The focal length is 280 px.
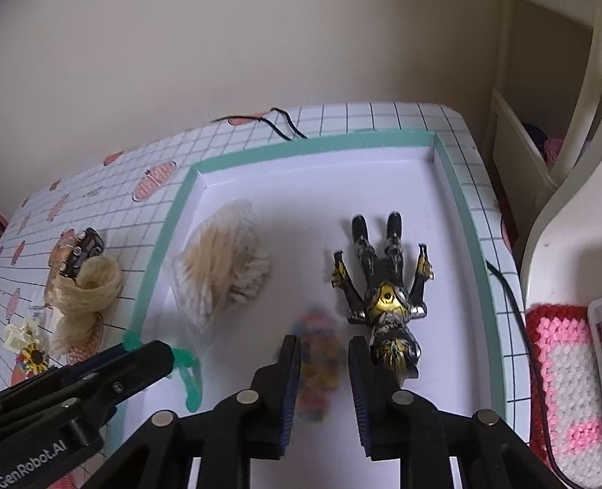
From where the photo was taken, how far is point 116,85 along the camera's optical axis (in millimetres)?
389

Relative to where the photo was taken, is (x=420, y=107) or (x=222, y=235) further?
(x=420, y=107)

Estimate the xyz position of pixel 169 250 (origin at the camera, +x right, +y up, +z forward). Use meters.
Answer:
(-0.112, -0.004, 0.221)

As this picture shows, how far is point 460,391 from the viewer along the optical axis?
0.123m

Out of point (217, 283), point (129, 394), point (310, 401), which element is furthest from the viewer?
point (217, 283)

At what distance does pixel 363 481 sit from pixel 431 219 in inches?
7.08

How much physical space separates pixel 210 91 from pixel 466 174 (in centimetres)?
40.4

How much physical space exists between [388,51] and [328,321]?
1.178ft

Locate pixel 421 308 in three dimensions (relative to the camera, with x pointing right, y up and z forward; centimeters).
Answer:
(6.4, -3.3, 13.8)

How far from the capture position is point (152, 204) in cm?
29.7

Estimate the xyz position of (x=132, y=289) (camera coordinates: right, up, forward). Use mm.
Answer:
(-160, -39, 230)

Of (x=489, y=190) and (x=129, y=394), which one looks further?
(x=489, y=190)

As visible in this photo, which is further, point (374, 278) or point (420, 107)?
point (420, 107)

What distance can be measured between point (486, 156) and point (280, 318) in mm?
414

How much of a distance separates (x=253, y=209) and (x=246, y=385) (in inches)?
5.62

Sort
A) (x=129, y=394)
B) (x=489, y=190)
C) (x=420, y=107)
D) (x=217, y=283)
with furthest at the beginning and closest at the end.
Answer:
1. (x=420, y=107)
2. (x=489, y=190)
3. (x=217, y=283)
4. (x=129, y=394)

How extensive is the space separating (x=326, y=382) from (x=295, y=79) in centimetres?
40.1

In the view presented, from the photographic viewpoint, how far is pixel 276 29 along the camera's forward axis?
0.311 meters

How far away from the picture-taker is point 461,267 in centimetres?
16.2

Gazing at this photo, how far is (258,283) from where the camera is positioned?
189 millimetres

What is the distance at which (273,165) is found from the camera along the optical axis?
0.254 m

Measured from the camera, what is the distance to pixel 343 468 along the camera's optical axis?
11.6cm

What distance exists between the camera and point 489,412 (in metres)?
0.057
